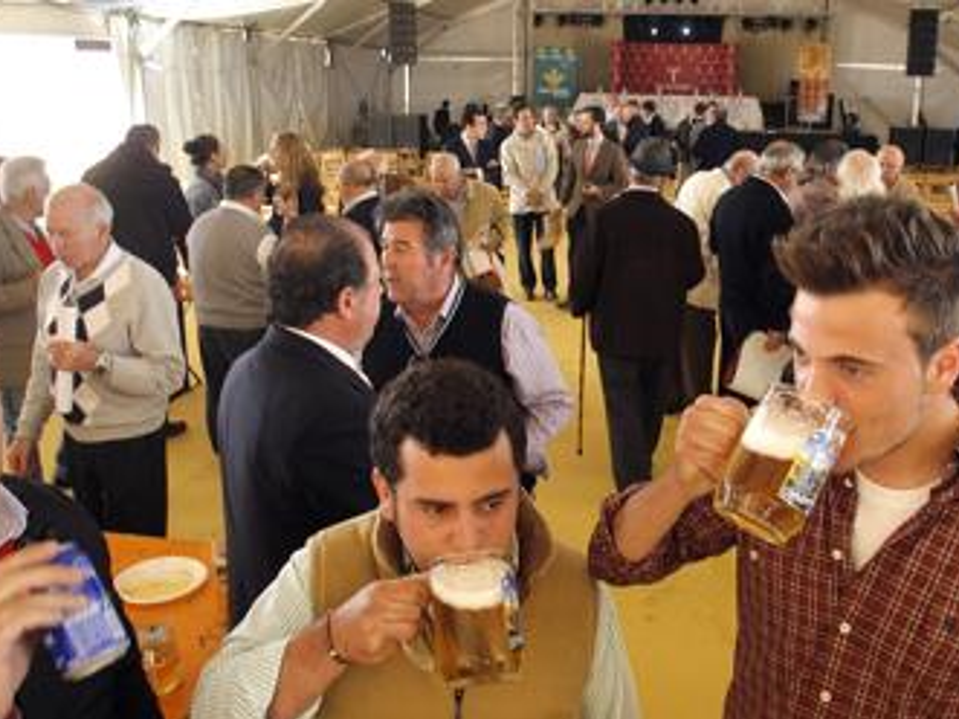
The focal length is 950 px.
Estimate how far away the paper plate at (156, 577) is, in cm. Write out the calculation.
Endpoints: (115, 587), (209, 572)
Real size: about 24.2 cm
Size in the image = sqrt((209 - 115)^2 + (587 - 572)^2) = 95 px
Depth = focal length * real size / size in the image = 950 * 24.2 / 95 = 242.0 cm
